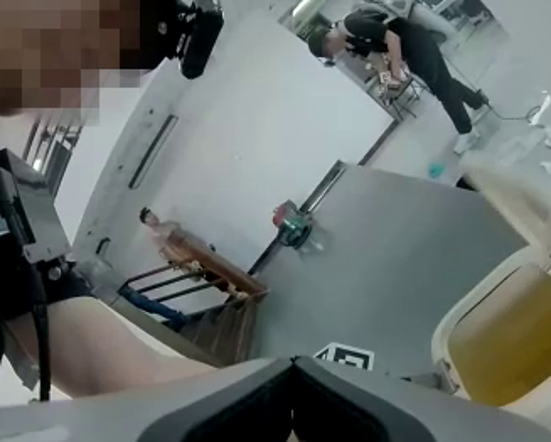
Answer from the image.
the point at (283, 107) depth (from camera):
3.49 metres
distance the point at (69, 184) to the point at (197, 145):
1.76 metres
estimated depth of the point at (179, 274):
3.19 metres
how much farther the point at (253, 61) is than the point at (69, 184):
0.74 metres
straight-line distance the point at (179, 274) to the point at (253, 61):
3.10 metres
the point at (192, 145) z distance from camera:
3.60 metres
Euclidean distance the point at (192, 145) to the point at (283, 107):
1.41 metres
